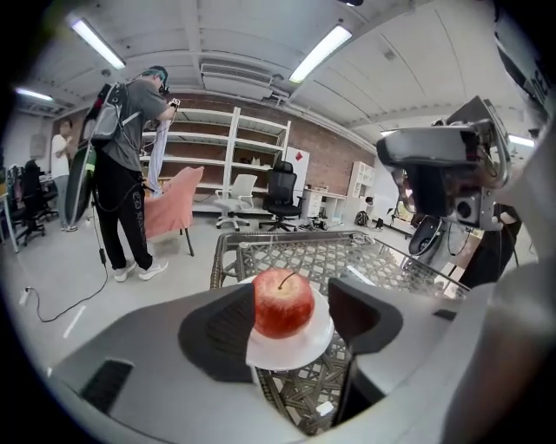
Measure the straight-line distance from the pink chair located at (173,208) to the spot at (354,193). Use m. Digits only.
4.07
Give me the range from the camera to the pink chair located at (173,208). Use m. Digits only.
0.84
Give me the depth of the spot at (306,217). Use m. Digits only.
2.80
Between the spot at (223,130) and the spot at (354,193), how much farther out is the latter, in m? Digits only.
1.57
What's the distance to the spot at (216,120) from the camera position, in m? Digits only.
1.79
